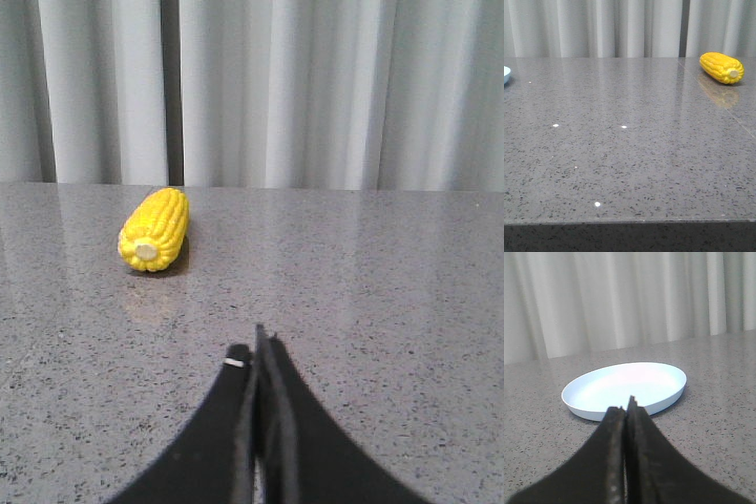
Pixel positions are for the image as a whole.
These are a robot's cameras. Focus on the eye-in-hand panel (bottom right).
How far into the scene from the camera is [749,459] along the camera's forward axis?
0.258 meters

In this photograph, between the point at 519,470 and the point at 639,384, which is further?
the point at 639,384

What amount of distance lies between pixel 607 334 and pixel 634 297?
0.113 m

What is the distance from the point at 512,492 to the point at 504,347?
515 millimetres

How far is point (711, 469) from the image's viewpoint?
252 mm

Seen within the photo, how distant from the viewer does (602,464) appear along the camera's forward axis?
7.5 cm

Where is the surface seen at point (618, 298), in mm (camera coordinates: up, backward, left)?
(191, -666, 28)

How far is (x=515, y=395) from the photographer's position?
1.636ft

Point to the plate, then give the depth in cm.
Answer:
(624,388), 45.2 cm

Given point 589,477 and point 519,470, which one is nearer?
point 589,477

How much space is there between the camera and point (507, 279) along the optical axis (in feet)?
2.137

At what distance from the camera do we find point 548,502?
5.7 cm

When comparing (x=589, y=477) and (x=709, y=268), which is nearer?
(x=589, y=477)

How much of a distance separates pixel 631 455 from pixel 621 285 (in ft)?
2.016

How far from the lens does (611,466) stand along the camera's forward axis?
0.074 metres

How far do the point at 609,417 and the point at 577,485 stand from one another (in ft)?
0.149

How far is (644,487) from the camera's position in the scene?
7.3cm

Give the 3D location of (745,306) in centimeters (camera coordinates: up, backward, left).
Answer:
(17.8, -70.3, -29.0)
